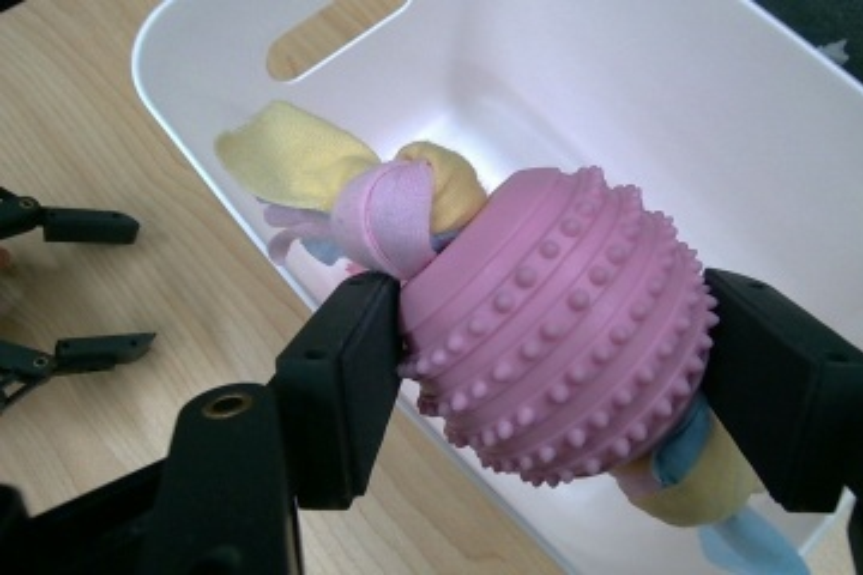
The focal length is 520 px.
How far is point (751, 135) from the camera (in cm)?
22.3
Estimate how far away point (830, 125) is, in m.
0.194
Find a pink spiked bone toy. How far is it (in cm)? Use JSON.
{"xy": [559, 317], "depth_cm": 7.7}
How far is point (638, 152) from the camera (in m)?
0.280
